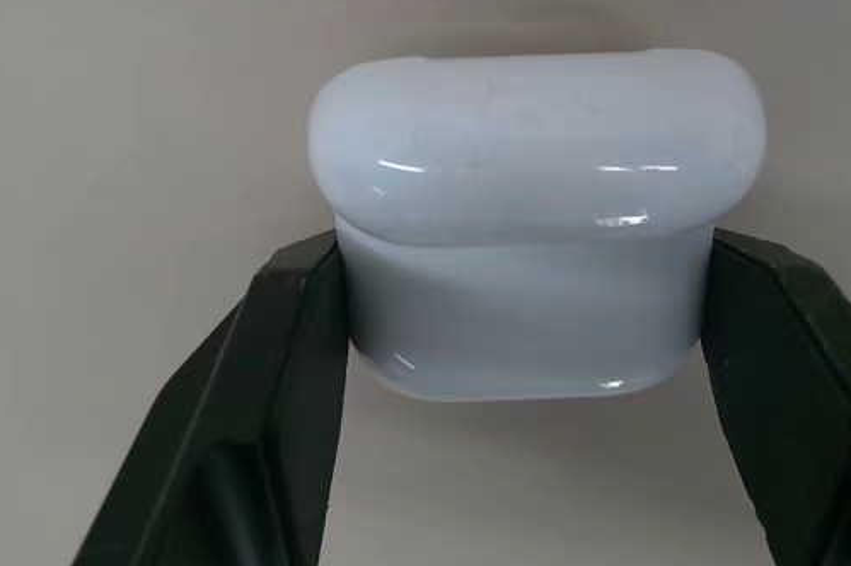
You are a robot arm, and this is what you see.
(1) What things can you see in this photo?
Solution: A glossy rounded object held between two dark gripper fingers, in front of a plain, pale surface.
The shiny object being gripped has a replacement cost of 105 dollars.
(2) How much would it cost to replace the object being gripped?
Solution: It would cost 105 dollars to replace.
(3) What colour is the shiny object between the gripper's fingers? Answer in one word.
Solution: White
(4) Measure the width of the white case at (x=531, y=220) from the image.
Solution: Around 0.046 metres.
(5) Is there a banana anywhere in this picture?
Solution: No, there isn't.
